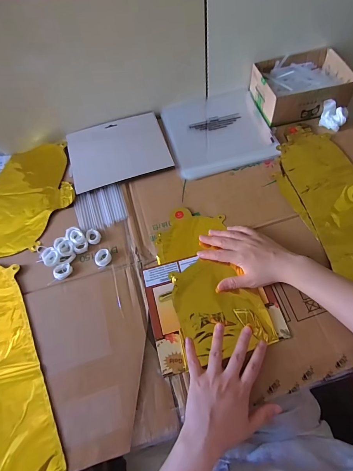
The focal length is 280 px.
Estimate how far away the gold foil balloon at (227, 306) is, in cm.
46.0
